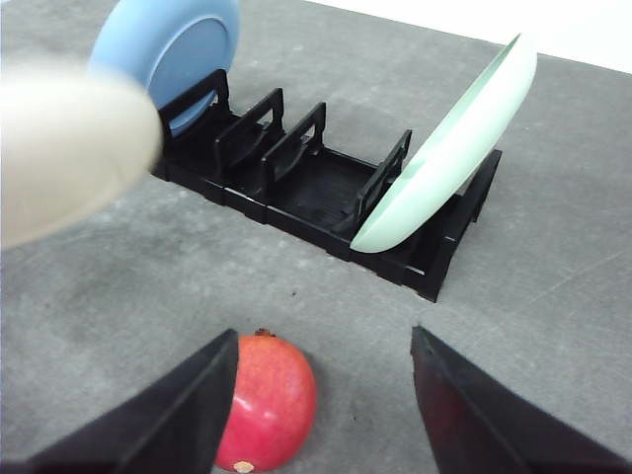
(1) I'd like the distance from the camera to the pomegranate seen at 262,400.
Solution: 249 millimeters
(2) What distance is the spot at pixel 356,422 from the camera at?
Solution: 309 millimeters
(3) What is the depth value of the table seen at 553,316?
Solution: 362 millimeters
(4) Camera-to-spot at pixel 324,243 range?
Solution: 403 millimeters
